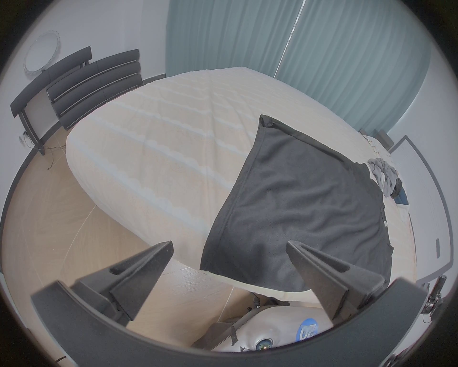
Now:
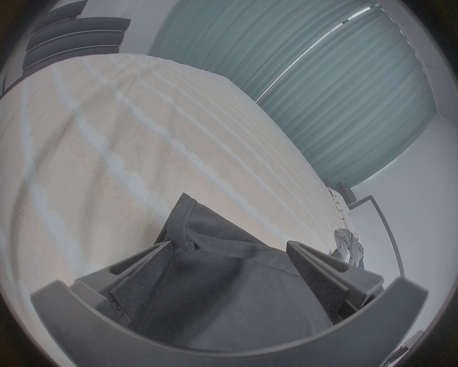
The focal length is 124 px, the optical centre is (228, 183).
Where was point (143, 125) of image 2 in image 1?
[236, 101]
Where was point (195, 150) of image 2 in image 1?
[259, 107]
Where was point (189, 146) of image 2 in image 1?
[256, 106]
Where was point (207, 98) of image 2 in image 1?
[247, 86]
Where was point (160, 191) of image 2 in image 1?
[256, 117]
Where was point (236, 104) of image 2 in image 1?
[263, 85]
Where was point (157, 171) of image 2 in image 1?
[252, 113]
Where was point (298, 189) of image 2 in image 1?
[322, 125]
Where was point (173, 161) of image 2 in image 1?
[255, 110]
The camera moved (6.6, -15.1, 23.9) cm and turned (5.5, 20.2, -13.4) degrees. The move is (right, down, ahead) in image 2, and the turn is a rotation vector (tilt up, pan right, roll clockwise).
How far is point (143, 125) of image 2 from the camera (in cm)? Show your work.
In image 1: (236, 101)
Lens distortion: too large to triangulate
Depth by eye ≈ 13.2 cm
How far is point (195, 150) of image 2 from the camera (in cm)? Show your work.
In image 1: (259, 107)
Lens distortion: too large to triangulate
Depth by eye ≈ 16.9 cm
